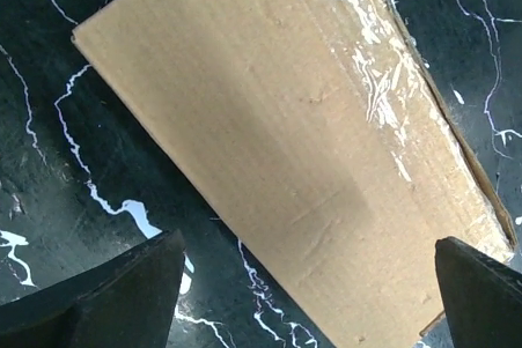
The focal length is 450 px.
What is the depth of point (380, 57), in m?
0.163
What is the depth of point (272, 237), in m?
0.168
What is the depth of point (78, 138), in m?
0.180
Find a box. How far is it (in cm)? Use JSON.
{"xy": [263, 57], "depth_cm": 14.8}
